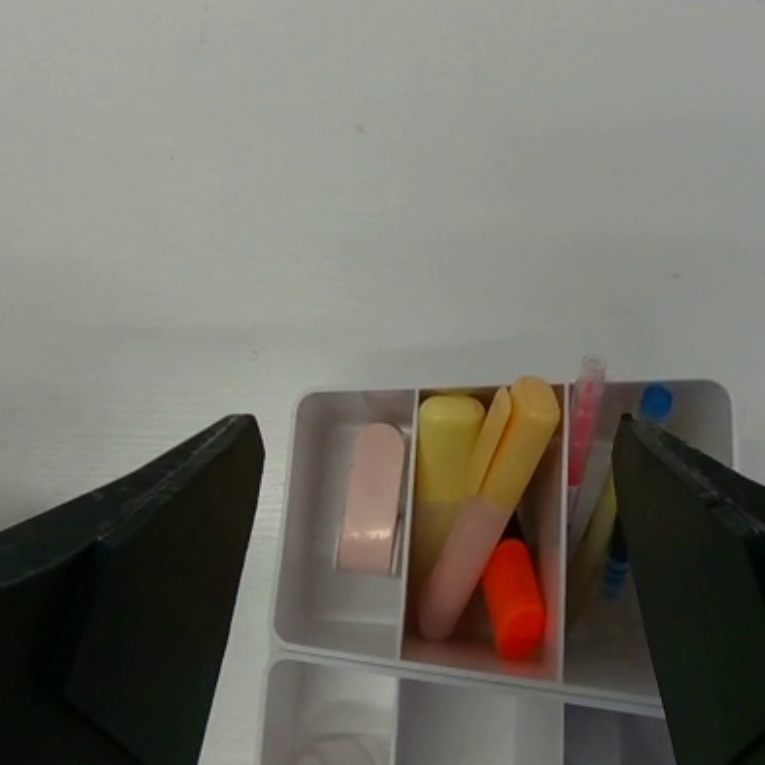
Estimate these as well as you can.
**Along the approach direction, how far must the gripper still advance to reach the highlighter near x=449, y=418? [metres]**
approximately 0.070 metres

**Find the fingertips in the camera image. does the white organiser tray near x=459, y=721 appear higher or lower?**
lower

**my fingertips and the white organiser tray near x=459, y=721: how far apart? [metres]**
approximately 0.230 metres

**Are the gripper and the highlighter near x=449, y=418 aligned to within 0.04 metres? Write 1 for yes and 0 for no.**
0

